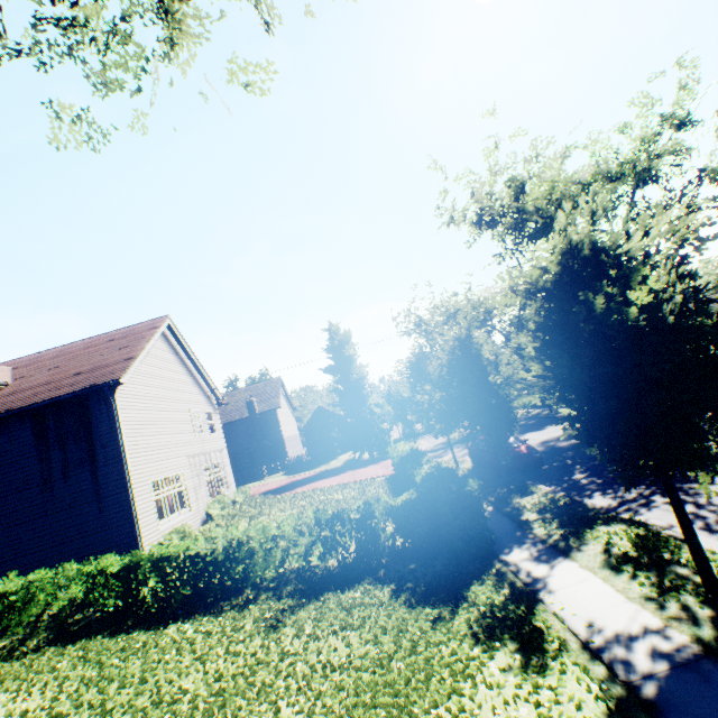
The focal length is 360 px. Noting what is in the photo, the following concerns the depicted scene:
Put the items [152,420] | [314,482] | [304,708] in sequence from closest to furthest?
[304,708], [152,420], [314,482]

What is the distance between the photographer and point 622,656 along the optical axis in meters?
4.80

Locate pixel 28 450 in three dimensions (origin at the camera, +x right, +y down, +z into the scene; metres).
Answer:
(-12.89, 3.57, 14.01)

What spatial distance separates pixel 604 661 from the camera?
15.8 ft

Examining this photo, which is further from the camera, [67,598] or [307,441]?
[307,441]

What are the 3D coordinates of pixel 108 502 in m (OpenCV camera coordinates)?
(-9.54, 5.44, 13.66)

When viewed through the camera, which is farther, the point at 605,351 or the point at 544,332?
the point at 544,332

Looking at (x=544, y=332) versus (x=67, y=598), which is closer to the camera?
(x=544, y=332)

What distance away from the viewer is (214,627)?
7.78 m

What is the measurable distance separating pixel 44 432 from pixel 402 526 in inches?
565

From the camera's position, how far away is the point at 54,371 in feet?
54.5

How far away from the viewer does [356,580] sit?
8781mm

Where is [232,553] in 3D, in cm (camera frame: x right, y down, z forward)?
(-344, 530, 977)

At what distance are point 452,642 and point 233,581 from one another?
20.3ft

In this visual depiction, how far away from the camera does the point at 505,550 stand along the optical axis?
8742mm

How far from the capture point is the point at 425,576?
8453 mm

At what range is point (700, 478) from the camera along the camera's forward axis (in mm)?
5887

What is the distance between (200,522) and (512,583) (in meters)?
15.6

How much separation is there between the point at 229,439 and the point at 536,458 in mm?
35272

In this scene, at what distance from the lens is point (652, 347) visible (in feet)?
15.6

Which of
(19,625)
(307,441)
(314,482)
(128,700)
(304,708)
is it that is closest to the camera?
(304,708)

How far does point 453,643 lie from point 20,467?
54.8 feet

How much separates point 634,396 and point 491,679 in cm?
443
